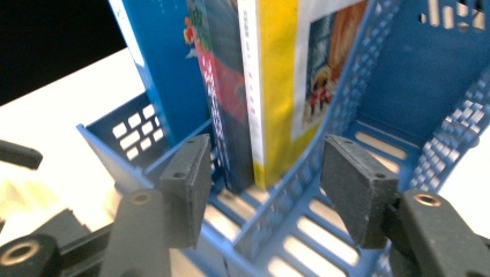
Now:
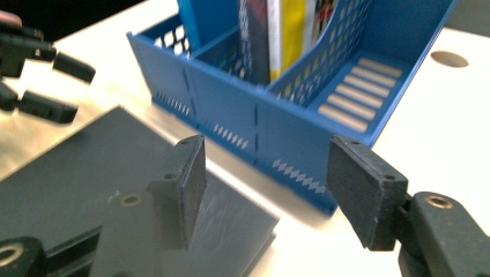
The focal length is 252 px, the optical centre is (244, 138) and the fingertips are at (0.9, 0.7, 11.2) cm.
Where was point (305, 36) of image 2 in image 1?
[294, 125]
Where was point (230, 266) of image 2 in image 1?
out of view
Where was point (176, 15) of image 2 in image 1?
[142, 94]
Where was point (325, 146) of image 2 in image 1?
out of view
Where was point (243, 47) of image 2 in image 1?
[218, 145]
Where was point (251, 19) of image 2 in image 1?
[226, 118]
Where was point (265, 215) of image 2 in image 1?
out of view
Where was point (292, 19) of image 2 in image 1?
[278, 112]
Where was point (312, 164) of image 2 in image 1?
out of view
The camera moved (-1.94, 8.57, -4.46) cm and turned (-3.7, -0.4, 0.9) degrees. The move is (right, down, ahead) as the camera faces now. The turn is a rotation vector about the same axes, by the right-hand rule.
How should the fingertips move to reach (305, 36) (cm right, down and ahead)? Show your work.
Match in image 1: (294, 125)
Lens distortion: small
Without the rotation = (294, 125) rotated by (3.7, 0.4, -0.9) degrees = (296, 108)
Disparity in y = 108 - 36 = 72 px
Pixels from centre = 108 - 138 = -30 px
Depth = (focal length · move down - pixels from centre · move ahead) / disparity = (252 · 8.57 - (-30) · (-4.46)) / 72 = (2159.64 - 133.8) / 72 = 2025.84 / 72 = 28.1 cm
Right of the camera = (x - centre x) · depth / focal length = (305 - 244) · 28.1 / 252 = 6.8 cm
Down from the camera = (y - centre y) · depth / focal length = (36 - 138) · 28.1 / 252 = -11.4 cm
Offset = (right, down, depth) - fingertips = (6.8, -11.4, 28.1) - (0.9, 0.7, 11.2) = (5.9, -12.1, 16.9) cm
Would closing now pinch that exact spot? no
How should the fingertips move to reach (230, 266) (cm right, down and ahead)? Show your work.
Match in image 1: out of view, so can't triangulate
Estimated depth ≈ 16.4 cm
Right of the camera = (x - centre x) · depth / focal length = (230 - 244) · 16.4 / 252 = -0.9 cm
Down from the camera = (y - centre y) · depth / focal length = (266 - 138) · 16.4 / 252 = 8.3 cm
Offset = (right, down, depth) - fingertips = (-0.9, 8.3, 16.4) - (0.9, 0.7, 11.2) = (-1.8, 7.6, 5.2) cm
Would closing now pinch that exact spot? no
